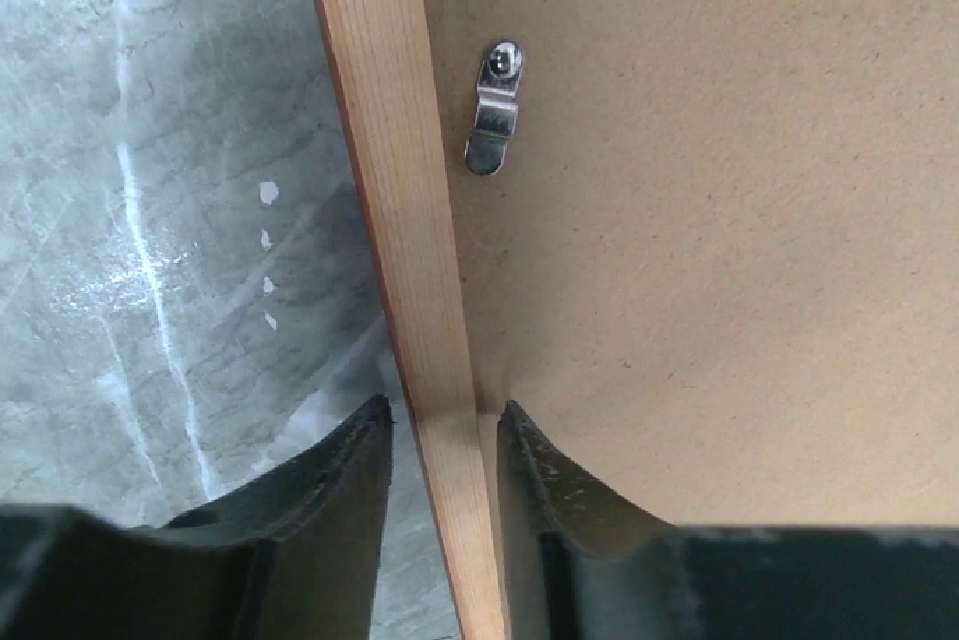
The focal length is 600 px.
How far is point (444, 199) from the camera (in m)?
0.112
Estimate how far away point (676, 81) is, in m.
0.116
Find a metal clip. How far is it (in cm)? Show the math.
Pixel: (493, 132)
Opposite edges: (482, 175), (509, 41)
Size in pixels = √((509 - 482)² + (175 - 41)²) = 137 px
Physical size ≈ 2.4 cm
Depth = focal length · physical size / size in pixels = 600 · 2.4 / 137 = 10.5 cm
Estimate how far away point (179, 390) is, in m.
0.133
